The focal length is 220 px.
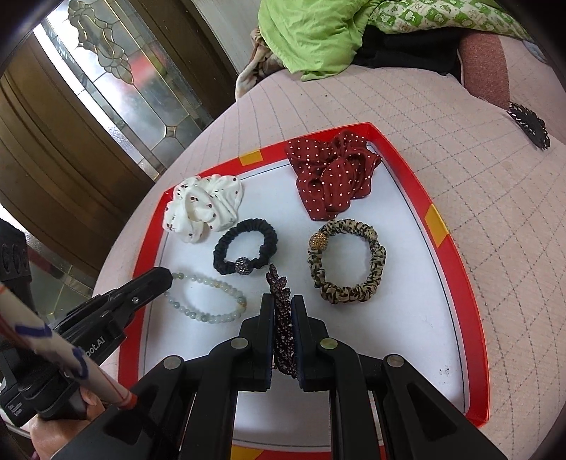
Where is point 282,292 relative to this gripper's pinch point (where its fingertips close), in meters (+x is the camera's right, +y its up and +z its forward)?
(0.000, 0.008, -0.003)

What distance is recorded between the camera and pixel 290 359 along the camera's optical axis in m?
0.098

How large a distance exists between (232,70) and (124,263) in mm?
913

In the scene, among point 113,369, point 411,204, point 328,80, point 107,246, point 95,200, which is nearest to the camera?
point 411,204

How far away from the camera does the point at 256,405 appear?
0.113 meters

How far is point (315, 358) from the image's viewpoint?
71mm

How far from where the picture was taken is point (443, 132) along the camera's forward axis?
0.599 ft

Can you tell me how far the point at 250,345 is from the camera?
0.249 feet

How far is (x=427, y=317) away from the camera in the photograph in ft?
0.346

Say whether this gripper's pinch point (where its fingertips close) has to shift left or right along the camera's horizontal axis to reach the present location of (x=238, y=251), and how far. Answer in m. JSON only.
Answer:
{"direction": "left", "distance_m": 0.036}

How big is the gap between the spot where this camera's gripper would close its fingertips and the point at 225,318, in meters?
0.050

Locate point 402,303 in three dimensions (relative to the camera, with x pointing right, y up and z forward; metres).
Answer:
(0.076, -0.037, 0.117)

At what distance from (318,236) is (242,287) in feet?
0.223

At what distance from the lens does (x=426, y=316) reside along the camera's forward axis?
10.6 centimetres

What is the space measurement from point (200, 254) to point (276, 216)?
80 millimetres

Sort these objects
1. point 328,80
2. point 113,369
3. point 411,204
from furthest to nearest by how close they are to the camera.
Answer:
point 328,80 > point 113,369 > point 411,204

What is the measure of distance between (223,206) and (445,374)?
21.5 centimetres

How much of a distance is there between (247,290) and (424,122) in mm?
286

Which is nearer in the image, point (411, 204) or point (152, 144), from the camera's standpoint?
point (411, 204)

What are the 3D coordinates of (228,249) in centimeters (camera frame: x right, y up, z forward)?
(-4.5, -0.5, 18.7)

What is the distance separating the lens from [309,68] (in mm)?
330

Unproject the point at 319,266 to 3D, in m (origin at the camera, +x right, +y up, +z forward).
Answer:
(0.026, -0.014, 0.140)

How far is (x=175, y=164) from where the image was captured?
0.396 m

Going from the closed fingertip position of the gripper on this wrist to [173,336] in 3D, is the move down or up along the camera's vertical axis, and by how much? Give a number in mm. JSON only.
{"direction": "down", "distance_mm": 43}

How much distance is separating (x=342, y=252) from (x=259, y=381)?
0.353ft

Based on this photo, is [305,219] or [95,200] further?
[95,200]

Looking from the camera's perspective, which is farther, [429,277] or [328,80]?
[328,80]
